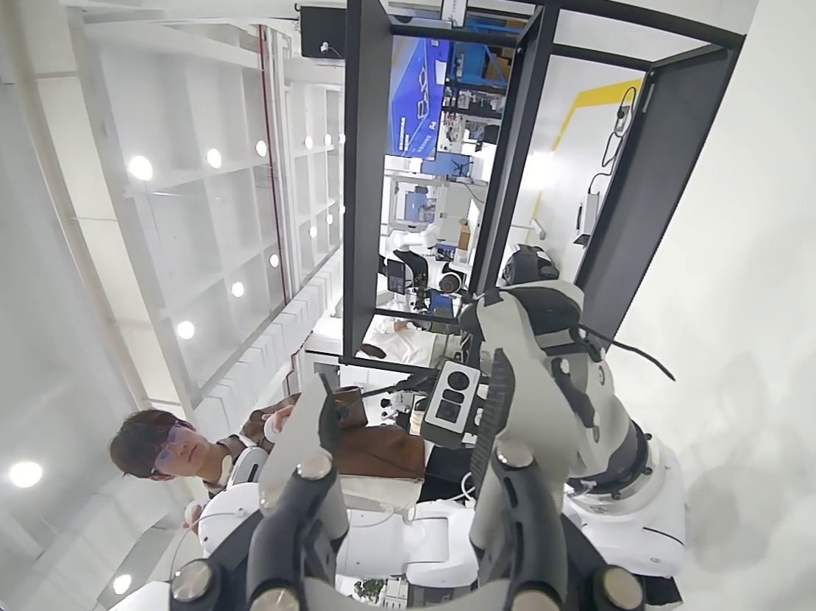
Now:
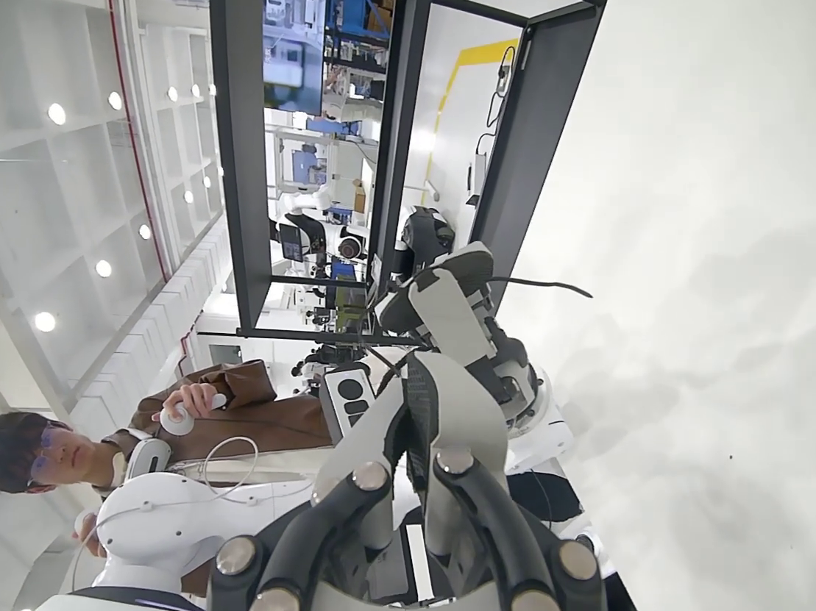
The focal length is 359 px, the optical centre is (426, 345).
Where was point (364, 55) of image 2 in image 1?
[480, 102]
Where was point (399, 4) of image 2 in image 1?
[518, 57]
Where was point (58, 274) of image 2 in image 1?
[202, 290]
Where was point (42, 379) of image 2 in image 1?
[177, 377]
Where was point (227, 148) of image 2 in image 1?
[350, 187]
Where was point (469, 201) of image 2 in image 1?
[578, 241]
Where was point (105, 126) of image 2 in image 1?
[251, 170]
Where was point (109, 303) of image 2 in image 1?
[238, 319]
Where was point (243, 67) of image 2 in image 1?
[370, 115]
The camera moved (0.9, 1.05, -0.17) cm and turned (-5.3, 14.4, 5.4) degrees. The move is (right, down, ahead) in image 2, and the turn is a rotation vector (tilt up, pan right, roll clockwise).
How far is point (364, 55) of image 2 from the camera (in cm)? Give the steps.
In image 1: (480, 102)
Lens distortion: too large to triangulate
Depth by eye ≈ 232.1 cm
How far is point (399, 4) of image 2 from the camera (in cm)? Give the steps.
In image 1: (518, 57)
Lens distortion: too large to triangulate
Depth by eye ≈ 71.4 cm
